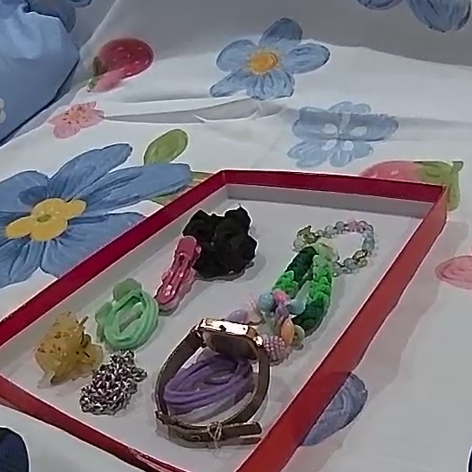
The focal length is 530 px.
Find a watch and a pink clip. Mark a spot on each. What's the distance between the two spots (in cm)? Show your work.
Watch: at (216, 334), depth ≈ 27.7 cm
Pink clip: at (178, 280), depth ≈ 36.2 cm
Offset in the image plane ≈ 4.1 cm
Depth offset = 36.2 - 27.7 = 8.5 cm
Distance = √(offset in the image plane² + depth offset²) = √(4.1² + 8.5²) = 9.4 cm
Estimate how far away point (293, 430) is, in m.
0.22
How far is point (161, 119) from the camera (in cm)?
62.7
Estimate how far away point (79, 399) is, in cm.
28.7
